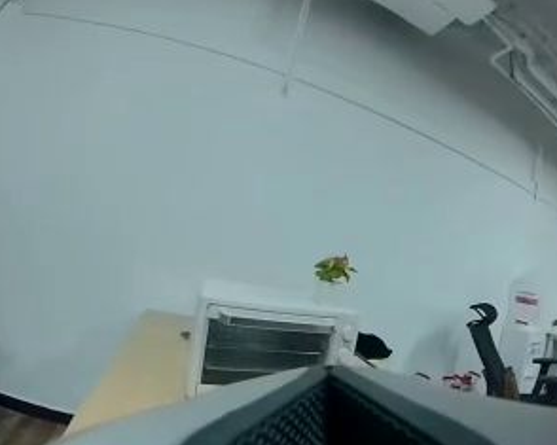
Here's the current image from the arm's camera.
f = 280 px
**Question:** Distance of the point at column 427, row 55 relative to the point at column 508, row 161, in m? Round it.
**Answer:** 1.20 m

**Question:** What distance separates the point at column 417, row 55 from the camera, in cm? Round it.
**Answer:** 182 cm

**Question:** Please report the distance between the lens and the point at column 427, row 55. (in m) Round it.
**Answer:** 1.85 m

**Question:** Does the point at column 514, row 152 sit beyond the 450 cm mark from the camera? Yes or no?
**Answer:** no

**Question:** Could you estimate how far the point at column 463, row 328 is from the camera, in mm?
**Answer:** 1822 mm

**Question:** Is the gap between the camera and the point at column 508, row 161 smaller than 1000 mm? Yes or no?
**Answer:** no

